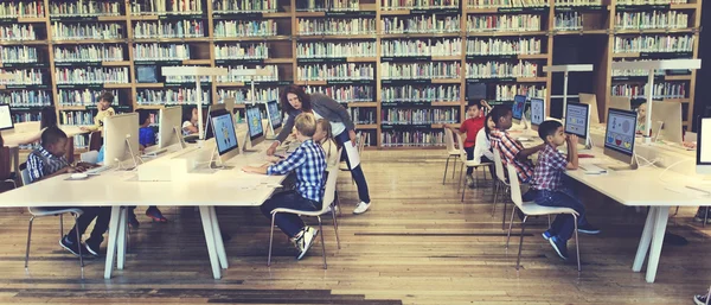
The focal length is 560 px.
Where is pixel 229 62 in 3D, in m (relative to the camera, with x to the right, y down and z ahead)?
(-2.00, -1.43, 8.91)

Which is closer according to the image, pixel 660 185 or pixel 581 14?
pixel 660 185

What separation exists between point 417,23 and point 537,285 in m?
6.04

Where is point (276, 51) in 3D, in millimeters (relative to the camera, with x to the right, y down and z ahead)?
(-1271, -1625, 9086)

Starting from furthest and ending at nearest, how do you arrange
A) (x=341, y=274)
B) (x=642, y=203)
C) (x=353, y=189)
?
1. (x=353, y=189)
2. (x=341, y=274)
3. (x=642, y=203)

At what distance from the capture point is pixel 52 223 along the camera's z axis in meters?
4.91

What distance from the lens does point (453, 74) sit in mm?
8797

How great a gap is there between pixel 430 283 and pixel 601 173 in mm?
1416

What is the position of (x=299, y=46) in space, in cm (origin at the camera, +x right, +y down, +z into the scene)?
(-88, -166, 884)

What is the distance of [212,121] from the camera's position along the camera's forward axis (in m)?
3.85

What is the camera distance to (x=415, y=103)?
8961 mm

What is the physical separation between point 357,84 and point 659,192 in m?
6.14

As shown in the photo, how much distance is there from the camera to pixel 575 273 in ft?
11.7

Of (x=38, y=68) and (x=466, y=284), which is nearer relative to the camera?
(x=466, y=284)

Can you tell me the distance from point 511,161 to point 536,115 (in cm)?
219

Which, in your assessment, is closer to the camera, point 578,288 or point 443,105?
point 578,288

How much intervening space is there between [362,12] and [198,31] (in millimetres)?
2574

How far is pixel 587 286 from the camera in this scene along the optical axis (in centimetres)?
333

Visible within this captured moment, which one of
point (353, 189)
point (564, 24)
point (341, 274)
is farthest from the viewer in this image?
point (564, 24)

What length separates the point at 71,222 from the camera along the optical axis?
492cm

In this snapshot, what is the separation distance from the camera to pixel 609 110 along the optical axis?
4.21m

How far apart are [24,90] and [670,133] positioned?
30.3 feet

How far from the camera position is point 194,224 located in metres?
4.81
